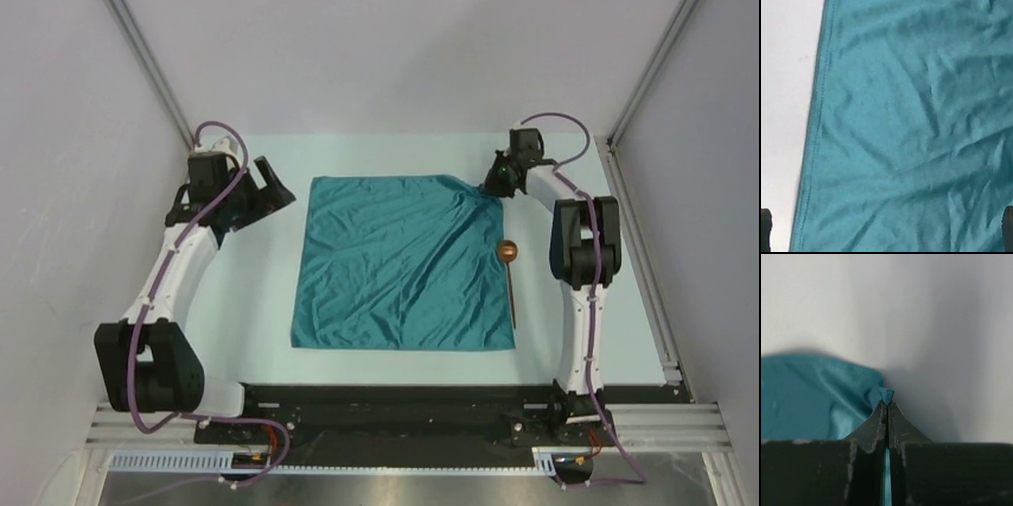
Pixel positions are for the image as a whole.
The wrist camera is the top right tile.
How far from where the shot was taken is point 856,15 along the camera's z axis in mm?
322

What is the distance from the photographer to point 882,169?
13.19 inches

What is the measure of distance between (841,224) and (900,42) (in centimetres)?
15.2

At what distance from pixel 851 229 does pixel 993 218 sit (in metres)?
0.142

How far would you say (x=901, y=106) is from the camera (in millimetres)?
339

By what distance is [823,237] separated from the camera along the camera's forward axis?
0.316 metres

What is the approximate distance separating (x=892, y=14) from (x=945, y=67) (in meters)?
0.062

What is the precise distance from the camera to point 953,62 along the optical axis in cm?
35.8

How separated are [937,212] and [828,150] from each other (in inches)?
4.50

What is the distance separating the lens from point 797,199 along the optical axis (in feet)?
1.017

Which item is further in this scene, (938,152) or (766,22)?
(938,152)

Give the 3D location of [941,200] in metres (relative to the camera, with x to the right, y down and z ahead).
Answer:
(0.048, 0.066, 0.360)

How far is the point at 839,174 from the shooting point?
32.0cm

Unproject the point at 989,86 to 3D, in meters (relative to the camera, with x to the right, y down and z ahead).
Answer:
(0.091, -0.035, 0.374)

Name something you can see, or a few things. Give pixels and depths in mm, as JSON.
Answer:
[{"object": "napkin", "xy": [972, 186], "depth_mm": 373}]

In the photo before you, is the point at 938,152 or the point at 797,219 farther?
the point at 938,152

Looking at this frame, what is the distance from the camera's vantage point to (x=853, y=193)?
0.325 m
